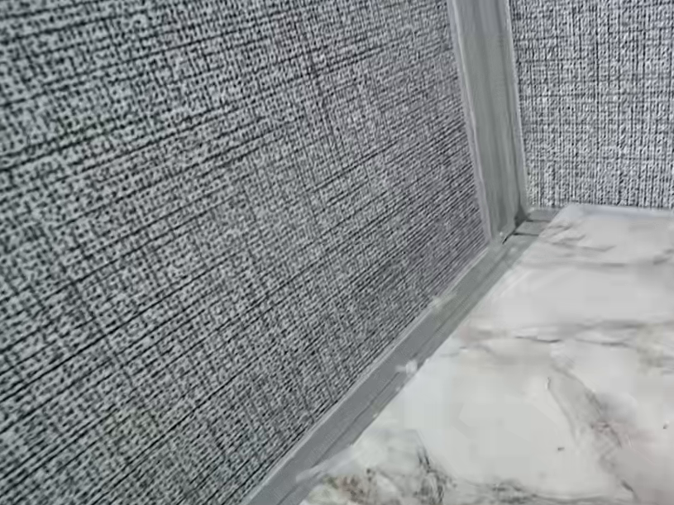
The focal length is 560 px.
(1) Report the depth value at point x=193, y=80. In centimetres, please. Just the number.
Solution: 33.0
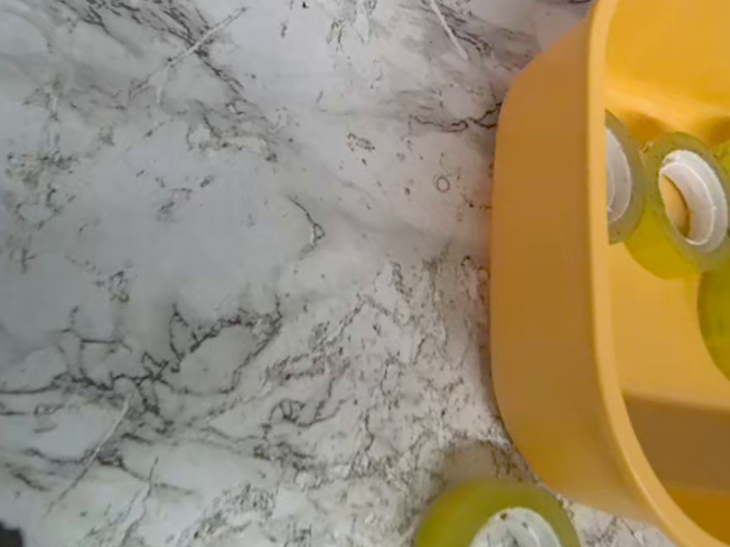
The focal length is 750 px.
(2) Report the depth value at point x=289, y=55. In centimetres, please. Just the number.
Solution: 21.9
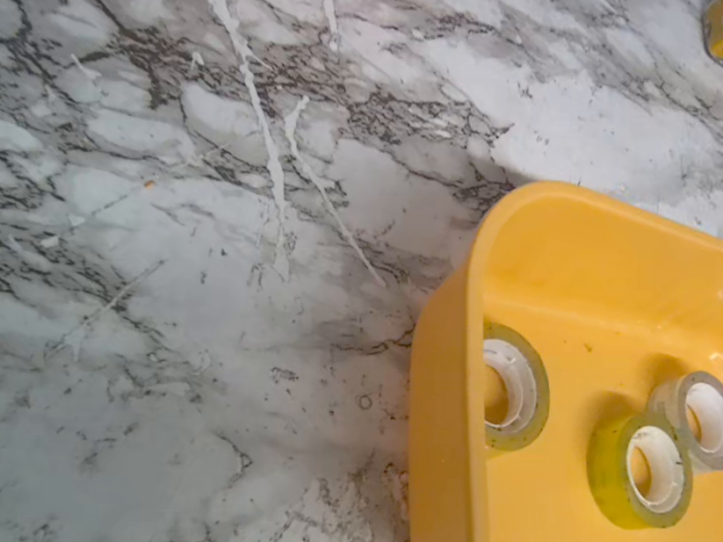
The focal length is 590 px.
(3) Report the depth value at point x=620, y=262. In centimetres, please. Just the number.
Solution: 23.1
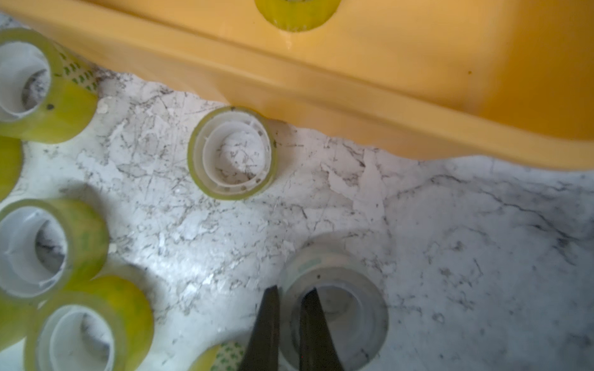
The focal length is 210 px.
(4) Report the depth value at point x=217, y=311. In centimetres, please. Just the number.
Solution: 10.7
